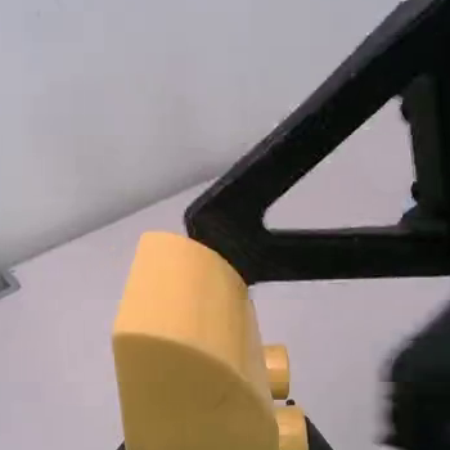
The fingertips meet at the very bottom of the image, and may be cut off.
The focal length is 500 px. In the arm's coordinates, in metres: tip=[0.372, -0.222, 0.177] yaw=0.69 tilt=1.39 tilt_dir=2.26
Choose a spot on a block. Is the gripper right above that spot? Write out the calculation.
Block: at (190, 401)
Where the gripper would land: (220, 445)
Gap right in the image ≈ -0.003 m
Gap up in the image ≈ -0.017 m, ignoring height (the point only appears above the landing spot because of the viewpoint)
Image right, in the arm's axes = (cos(yaw), sin(yaw)) = (cos(0.69), sin(0.69)) = (0.771, 0.637)
Image up, in the arm's axes = (-sin(yaw), cos(yaw)) = (-0.637, 0.771)
Move = gap right × image right + gap up × image up = -0.003 × (0.771, 0.637) + (-0.017) × (-0.637, 0.771) = (0.009, -0.015) m
New position = tip + move = (0.372, -0.222) + (0.009, -0.015) = (0.381, -0.237) m
Distance to move = √(0.009² + (-0.015)²) = 0.017 m
Lined up (within 0.02 m)? 0.017 < 0.02, so yes
